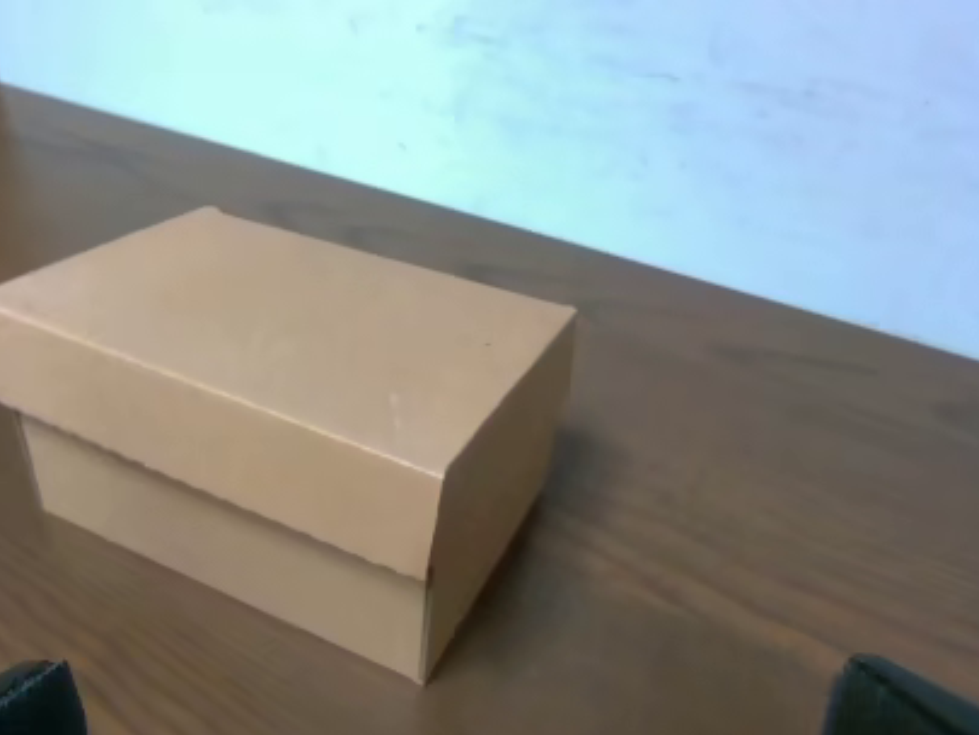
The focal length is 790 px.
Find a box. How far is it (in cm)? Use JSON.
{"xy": [286, 395], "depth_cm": 25.2}
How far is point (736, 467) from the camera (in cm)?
41.8
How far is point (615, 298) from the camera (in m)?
0.572
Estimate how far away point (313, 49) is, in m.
0.692
